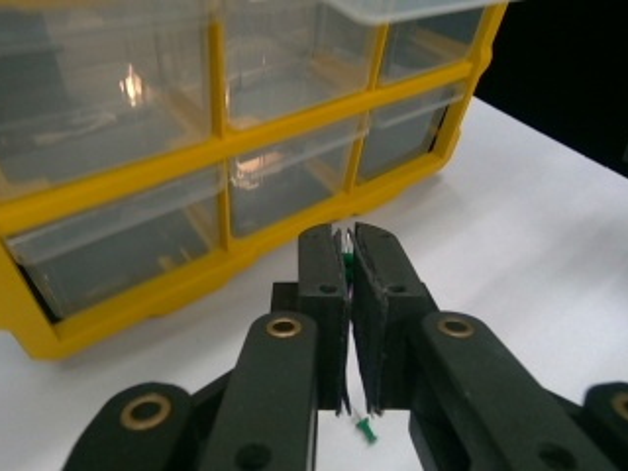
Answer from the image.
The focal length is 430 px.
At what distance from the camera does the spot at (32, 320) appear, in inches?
8.8

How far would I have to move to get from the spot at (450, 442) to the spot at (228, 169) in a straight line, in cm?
21.3

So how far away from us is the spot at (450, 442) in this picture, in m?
0.068

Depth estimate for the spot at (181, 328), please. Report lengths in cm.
28.9

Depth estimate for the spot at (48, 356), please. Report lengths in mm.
244

